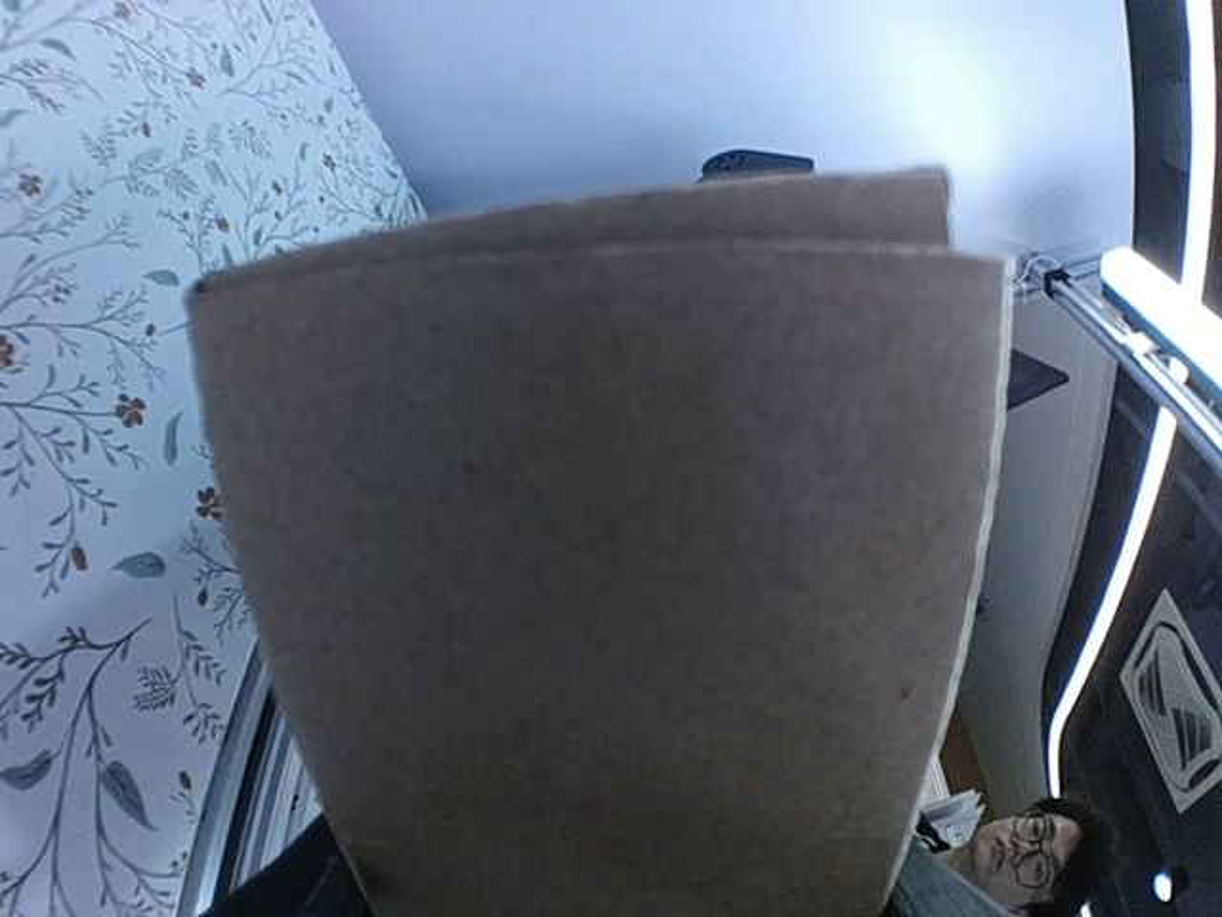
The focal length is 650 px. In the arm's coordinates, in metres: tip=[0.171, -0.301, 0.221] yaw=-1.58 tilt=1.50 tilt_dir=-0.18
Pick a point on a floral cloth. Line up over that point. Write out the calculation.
Floral cloth: pixel (184, 138)
Spot straight below the gripper: (13, 787)
Offset right in the picture ≈ -0.164 m (measured parallel to the ground, though from here the point appears right of the landing spot)
Offset up in the picture ≈ 0.324 m
Picture right, in the arm's axes = (cos(yaw), sin(yaw)) = (cos(-1.58), sin(-1.58)) = (-0.009, -1.000)
Picture up, in the arm's axes = (-sin(yaw), cos(yaw)) = (1.000, -0.009)
Move = offset right × picture right + offset up × picture up = -0.164 × (-0.009, -1.000) + 0.324 × (1.000, -0.009) = (0.325, 0.161) m
Target = tip + move = (0.171, -0.301) + (0.325, 0.161) = (0.496, -0.140) m
Distance to move = √(0.325² + 0.161²) = 0.363 m
Lined up to begin with (within 0.02 m)? 0.363 ≥ 0.02, so no
